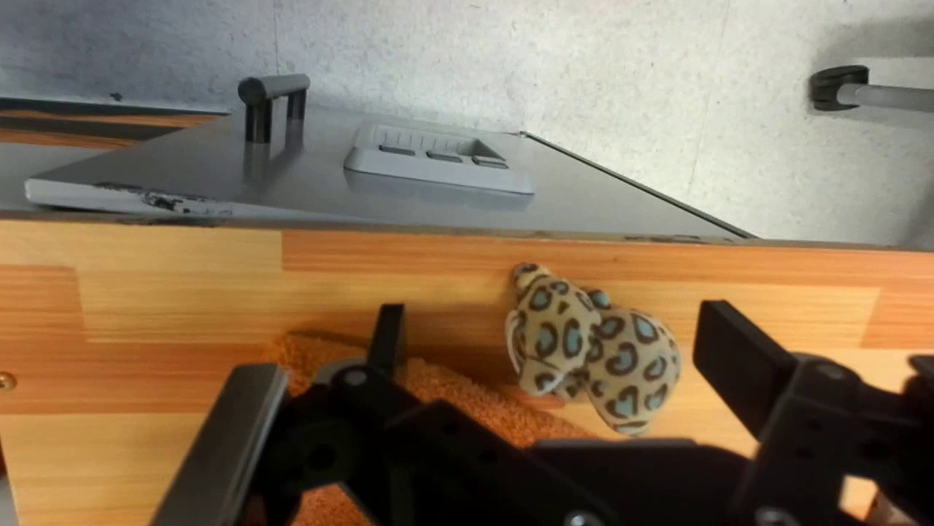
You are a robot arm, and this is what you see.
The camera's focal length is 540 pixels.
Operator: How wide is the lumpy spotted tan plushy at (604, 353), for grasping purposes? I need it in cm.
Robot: 4.3 cm
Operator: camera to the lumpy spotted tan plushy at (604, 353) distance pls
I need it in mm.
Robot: 187 mm
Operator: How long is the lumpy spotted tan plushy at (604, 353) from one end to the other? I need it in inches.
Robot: 2.5 in
